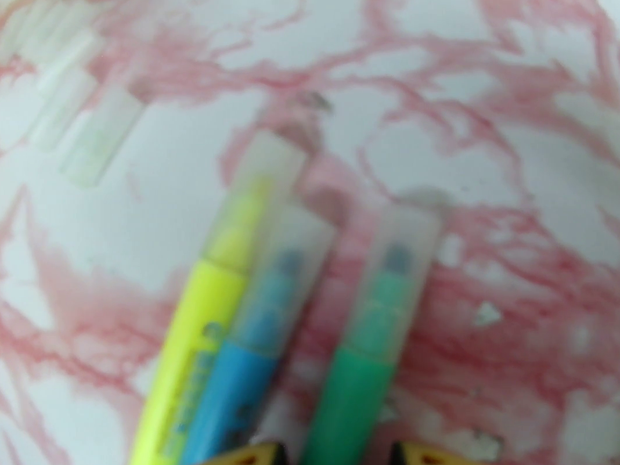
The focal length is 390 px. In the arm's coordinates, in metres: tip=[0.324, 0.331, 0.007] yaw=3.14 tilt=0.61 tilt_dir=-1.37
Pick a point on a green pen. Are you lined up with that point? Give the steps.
Green pen: pixel (366, 357)
Spot straight below the gripper: (347, 463)
Offset right in the image: about 0.005 m
Offset up in the image: about 0.029 m
Image right, in the arm's axes = (cos(yaw), sin(yaw)) = (cos(3.14), sin(3.14)) = (-1.000, 0.002)
Image up, in the arm's axes = (-sin(yaw), cos(yaw)) = (-0.002, -1.000)
Move = offset right * image right + offset up * image up = 0.005 * (-1.000, 0.002) + 0.029 * (-0.002, -1.000) = (-0.005, -0.029) m
Target = tip + move = (0.324, 0.331) + (-0.005, -0.029) = (0.319, 0.302) m
Length of the move = sqrt((-0.005)^2 + (-0.029)^2) = 0.029 m
Lined up (within 0.02 m)? 0.029 >= 0.02, so no
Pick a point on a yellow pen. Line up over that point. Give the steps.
Yellow pen: pixel (271, 167)
Spot straight below the gripper: (347, 463)
Offset right in the image: about -0.019 m
Offset up in the image: about 0.077 m
Image right, in the arm's axes = (cos(yaw), sin(yaw)) = (cos(3.14), sin(3.14)) = (-1.000, 0.002)
Image up, in the arm's axes = (-sin(yaw), cos(yaw)) = (-0.002, -1.000)
Move = offset right * image right + offset up * image up = -0.019 * (-1.000, 0.002) + 0.077 * (-0.002, -1.000) = (0.019, -0.077) m
Target = tip + move = (0.324, 0.331) + (0.019, -0.077) = (0.343, 0.254) m
Length of the move = sqrt(0.019^2 + (-0.077)^2) = 0.079 m
Lined up before moving (within 0.02 m)? 0.079 >= 0.02, so no
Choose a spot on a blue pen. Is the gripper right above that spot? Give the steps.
Blue pen: pixel (302, 235)
Spot straight below the gripper: (347, 463)
Offset right in the image: about -0.010 m
Offset up in the image: about 0.058 m
Image right, in the arm's axes = (cos(yaw), sin(yaw)) = (cos(3.14), sin(3.14)) = (-1.000, 0.002)
Image up, in the arm's axes = (-sin(yaw), cos(yaw)) = (-0.002, -1.000)
Move = offset right * image right + offset up * image up = -0.010 * (-1.000, 0.002) + 0.058 * (-0.002, -1.000) = (0.010, -0.058) m
Target = tip + move = (0.324, 0.331) + (0.010, -0.058) = (0.334, 0.273) m
Length of the move = sqrt(0.010^2 + (-0.058)^2) = 0.059 m
Lined up (within 0.02 m)? 0.059 >= 0.02, so no
